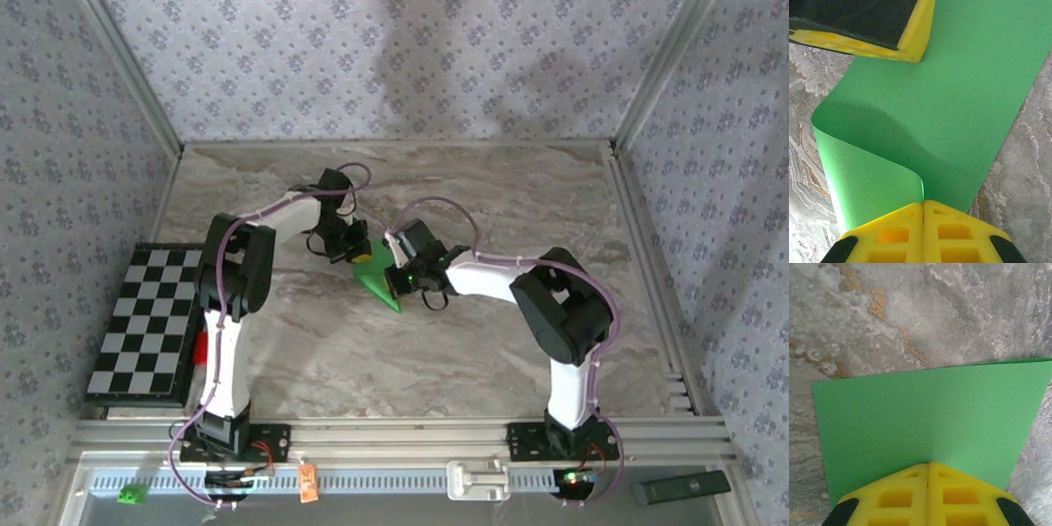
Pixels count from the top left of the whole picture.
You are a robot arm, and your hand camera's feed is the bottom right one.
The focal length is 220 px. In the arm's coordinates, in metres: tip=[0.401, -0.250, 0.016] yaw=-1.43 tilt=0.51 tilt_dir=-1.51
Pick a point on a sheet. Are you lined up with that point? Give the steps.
Sheet: at (931, 409)
Spot straight below the gripper: (925, 474)
Gap right in the picture ≈ 0.002 m
Gap up in the picture ≈ 0.033 m
Picture right, in the arm's axes = (cos(yaw), sin(yaw)) = (cos(-1.43), sin(-1.43)) = (0.140, -0.990)
Picture up, in the arm's axes = (-sin(yaw), cos(yaw)) = (0.990, 0.140)
Move = gap right × picture right + gap up × picture up = 0.002 × (0.140, -0.990) + 0.033 × (0.990, 0.140) = (0.033, 0.003) m
Goal = tip + move = (0.401, -0.250) + (0.033, 0.003) = (0.434, -0.247) m
Length of the move = √(0.033² + 0.003²) = 0.033 m
Lined up (within 0.02 m)? 0.033 ≥ 0.02, so no
